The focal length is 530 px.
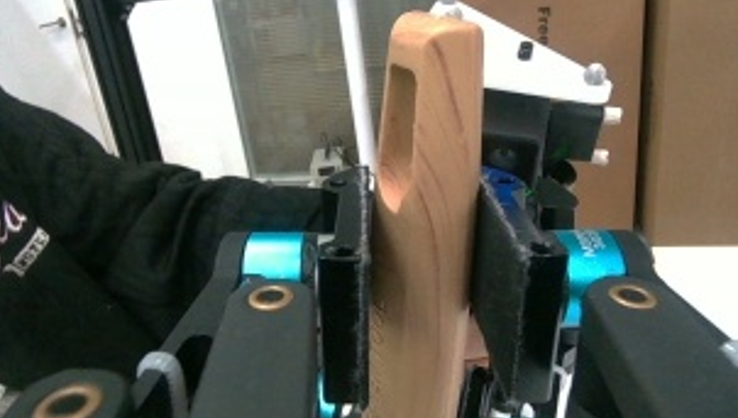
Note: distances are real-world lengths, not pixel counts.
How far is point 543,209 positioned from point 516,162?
0.063ft

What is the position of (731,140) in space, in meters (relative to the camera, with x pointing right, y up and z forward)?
(1.059, 0.200, 1.544)

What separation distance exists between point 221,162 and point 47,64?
0.931 metres

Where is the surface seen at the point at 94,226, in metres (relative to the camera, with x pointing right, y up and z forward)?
(-0.205, -0.013, 0.392)

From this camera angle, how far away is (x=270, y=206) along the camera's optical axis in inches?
15.82

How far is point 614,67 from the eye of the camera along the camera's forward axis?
5.176 feet

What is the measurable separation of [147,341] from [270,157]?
7.987 ft

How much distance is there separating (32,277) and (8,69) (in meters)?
2.668

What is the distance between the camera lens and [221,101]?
8.985 feet

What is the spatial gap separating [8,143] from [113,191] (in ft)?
0.261

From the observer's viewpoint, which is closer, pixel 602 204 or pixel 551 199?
pixel 551 199

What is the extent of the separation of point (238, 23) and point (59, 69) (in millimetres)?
858

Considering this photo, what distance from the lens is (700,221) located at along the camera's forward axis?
163.6cm

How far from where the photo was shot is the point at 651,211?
1657mm

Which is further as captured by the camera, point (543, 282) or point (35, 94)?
point (35, 94)

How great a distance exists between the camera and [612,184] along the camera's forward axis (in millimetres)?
1675

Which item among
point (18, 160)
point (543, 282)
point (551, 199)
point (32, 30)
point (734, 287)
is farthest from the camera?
point (32, 30)

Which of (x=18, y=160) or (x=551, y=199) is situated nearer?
(x=551, y=199)

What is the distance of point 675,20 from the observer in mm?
1464

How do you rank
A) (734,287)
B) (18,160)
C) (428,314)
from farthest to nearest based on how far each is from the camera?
(734,287), (18,160), (428,314)

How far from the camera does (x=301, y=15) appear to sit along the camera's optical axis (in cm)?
254.0

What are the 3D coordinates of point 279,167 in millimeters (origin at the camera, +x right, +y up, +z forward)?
(-475, 222, 2825)

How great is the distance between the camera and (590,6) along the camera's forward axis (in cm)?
154.3
